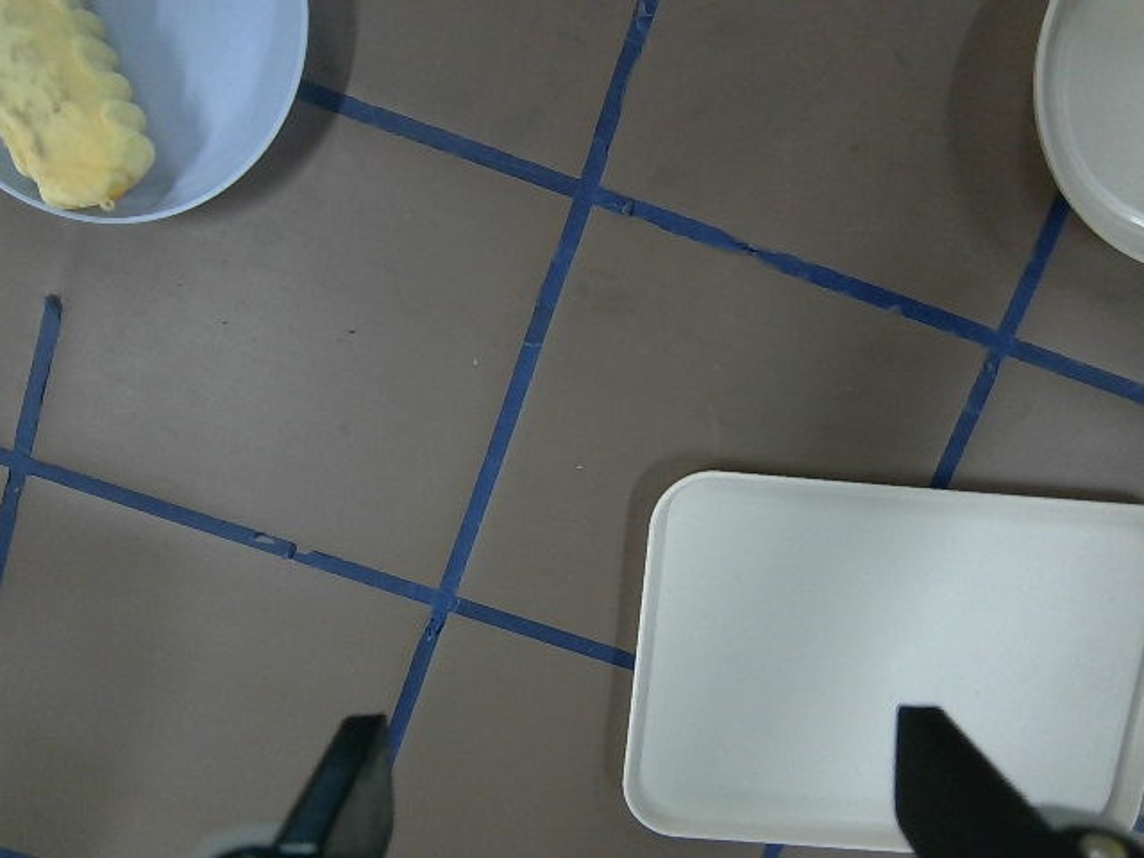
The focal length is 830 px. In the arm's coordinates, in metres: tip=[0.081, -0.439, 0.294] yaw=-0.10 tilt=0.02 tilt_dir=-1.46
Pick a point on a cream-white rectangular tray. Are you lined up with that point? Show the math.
Cream-white rectangular tray: at (892, 662)
Going straight down, the gripper lands at: (596, 464)
Gap right in the picture ≈ 0.167 m
Gap up in the picture ≈ -0.118 m
Picture right, in the arm's axes = (cos(yaw), sin(yaw)) = (cos(-0.10), sin(-0.10)) = (0.995, -0.100)
Picture up, in the arm's axes = (-sin(yaw), cos(yaw)) = (0.100, 0.995)
Move = gap right × picture right + gap up × picture up = 0.167 × (0.995, -0.100) + (-0.118) × (0.100, 0.995) = (0.154, -0.134) m
Goal = tip + move = (0.081, -0.439) + (0.154, -0.134) = (0.235, -0.573) m
Distance to move = √(0.154² + (-0.134)²) = 0.204 m
Lined up (within 0.02 m)? 0.204 ≥ 0.02, so no
